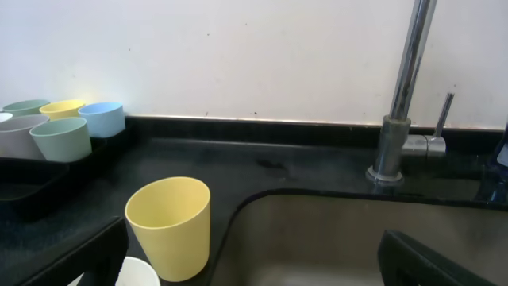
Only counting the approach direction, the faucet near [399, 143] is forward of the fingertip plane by 255 millimeters.
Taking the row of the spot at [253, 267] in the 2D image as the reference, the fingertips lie above it.
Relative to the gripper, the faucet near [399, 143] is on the right.
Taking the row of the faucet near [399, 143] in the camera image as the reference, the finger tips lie below it.
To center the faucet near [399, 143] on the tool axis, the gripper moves 203 millimeters right and 97 millimeters down.
